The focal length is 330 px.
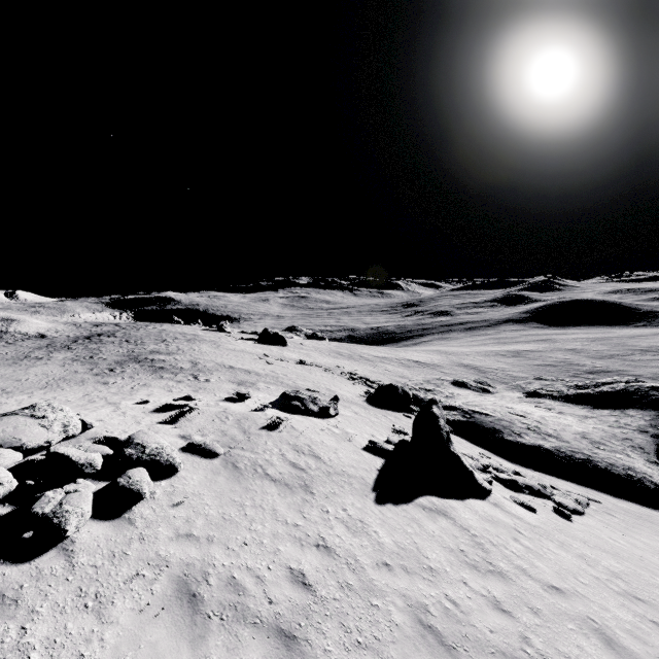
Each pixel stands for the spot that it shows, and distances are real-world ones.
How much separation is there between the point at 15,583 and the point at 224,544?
321cm

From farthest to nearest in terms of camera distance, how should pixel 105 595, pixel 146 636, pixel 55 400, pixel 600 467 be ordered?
1. pixel 600 467
2. pixel 55 400
3. pixel 105 595
4. pixel 146 636

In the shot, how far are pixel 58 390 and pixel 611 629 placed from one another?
25634 millimetres

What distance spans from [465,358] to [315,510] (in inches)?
2531

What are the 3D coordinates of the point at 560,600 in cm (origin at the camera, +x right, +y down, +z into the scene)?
(528, 620, 753)

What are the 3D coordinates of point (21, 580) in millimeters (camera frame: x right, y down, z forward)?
(-4727, 3843, 5051)

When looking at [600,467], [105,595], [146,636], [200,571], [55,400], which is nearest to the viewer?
[146,636]

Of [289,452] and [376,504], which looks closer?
[376,504]

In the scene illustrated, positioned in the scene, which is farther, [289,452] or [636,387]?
[636,387]

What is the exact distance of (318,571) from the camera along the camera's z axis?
6695 mm

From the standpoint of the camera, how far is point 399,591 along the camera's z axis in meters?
6.73

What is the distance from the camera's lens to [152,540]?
6.49 meters

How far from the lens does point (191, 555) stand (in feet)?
20.8

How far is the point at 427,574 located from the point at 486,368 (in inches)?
2226

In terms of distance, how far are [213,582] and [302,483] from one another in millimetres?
3946

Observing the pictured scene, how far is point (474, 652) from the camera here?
585cm

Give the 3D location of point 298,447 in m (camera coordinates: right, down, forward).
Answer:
(-1.12, 4.22, 11.80)

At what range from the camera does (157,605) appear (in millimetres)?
5266

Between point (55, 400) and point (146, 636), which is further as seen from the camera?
point (55, 400)

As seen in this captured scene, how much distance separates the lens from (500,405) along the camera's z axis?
2883 cm

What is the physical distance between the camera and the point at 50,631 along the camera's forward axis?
14.7ft

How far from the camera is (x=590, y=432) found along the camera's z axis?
24438 millimetres

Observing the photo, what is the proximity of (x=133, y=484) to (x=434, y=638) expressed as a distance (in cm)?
680
